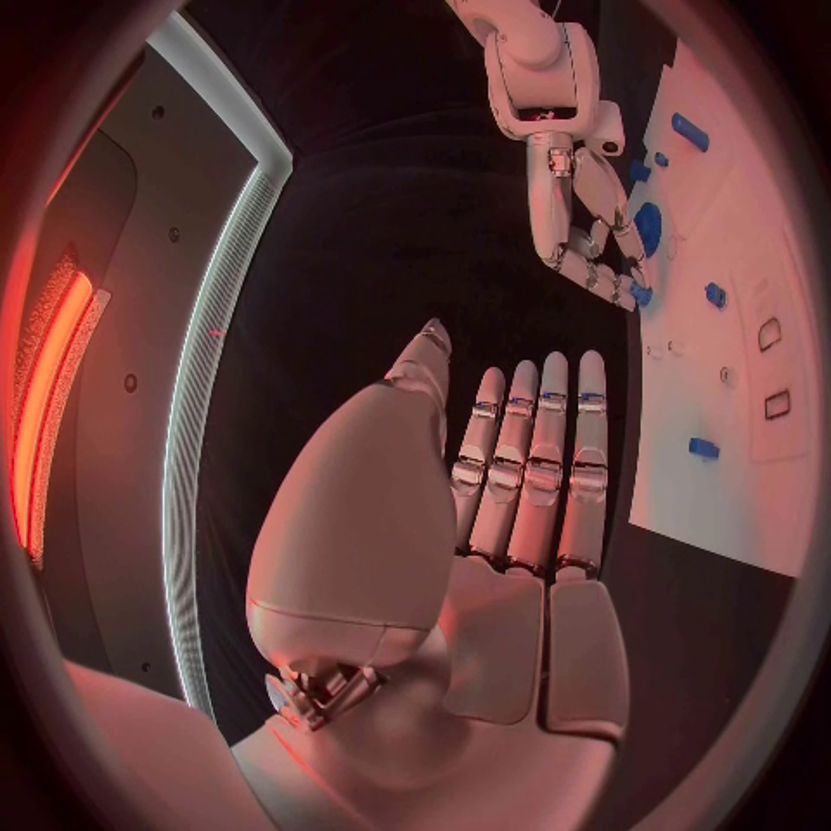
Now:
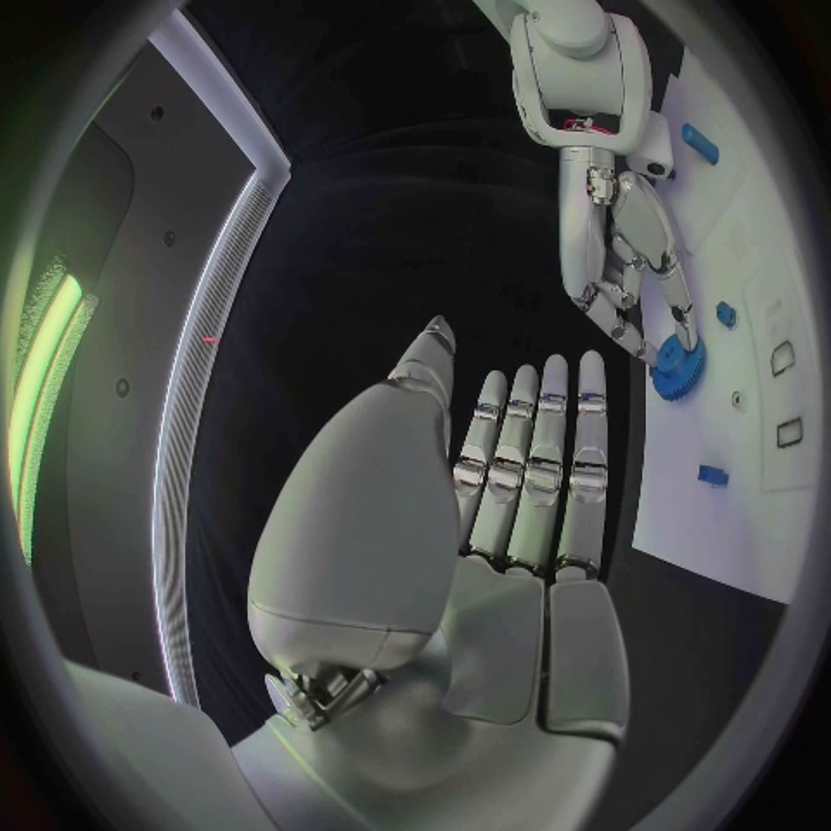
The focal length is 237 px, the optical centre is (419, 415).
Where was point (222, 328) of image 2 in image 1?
[228, 321]
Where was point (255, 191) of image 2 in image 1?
[258, 184]
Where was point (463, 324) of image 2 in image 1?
[461, 317]
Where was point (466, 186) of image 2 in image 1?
[468, 176]
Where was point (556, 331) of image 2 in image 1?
[557, 320]
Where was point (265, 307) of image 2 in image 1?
[270, 299]
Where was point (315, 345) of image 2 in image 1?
[320, 336]
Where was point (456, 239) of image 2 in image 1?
[458, 230]
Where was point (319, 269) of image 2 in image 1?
[323, 261]
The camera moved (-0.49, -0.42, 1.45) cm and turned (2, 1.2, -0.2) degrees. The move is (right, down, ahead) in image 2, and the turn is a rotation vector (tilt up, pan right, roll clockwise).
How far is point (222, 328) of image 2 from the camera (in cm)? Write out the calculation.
Match in image 1: (228, 321)
Lens distortion: too large to triangulate
Depth ≈ 99.4 cm
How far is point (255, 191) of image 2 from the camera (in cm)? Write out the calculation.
Match in image 1: (258, 184)
Lens distortion: too large to triangulate
Depth ≈ 103.0 cm
